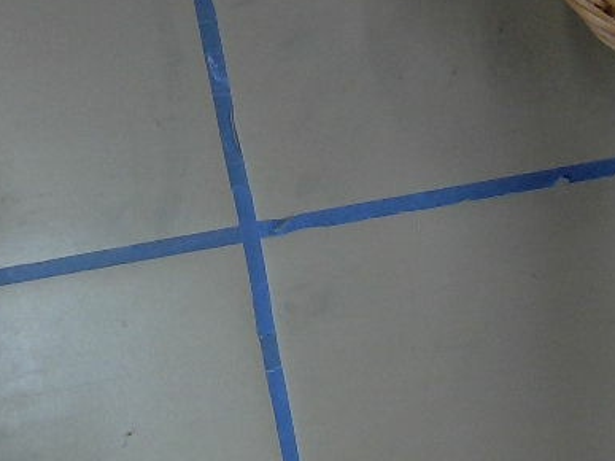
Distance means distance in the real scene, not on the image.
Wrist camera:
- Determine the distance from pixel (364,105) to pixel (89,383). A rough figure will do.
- ~9 inches
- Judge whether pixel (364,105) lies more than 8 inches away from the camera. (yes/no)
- Yes
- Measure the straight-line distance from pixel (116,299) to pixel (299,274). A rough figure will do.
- ~4 inches
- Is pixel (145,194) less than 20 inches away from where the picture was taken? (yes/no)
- Yes
